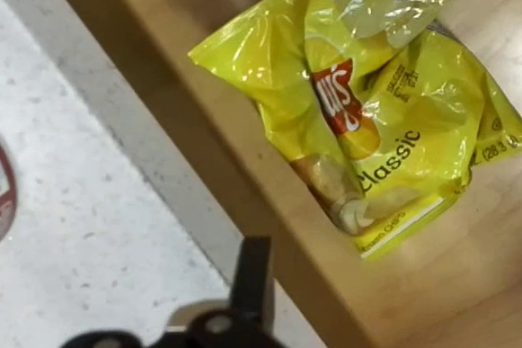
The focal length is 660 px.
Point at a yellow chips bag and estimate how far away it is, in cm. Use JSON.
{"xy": [384, 108], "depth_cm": 30.0}
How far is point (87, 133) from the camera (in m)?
0.201
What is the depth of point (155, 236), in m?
0.213
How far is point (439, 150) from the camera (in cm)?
30.4
